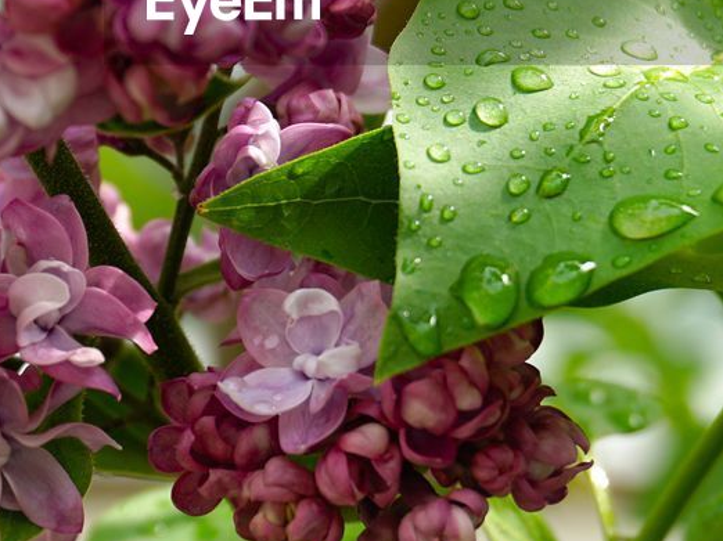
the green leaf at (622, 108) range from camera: 23.2 cm
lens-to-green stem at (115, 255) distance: 23.9 cm
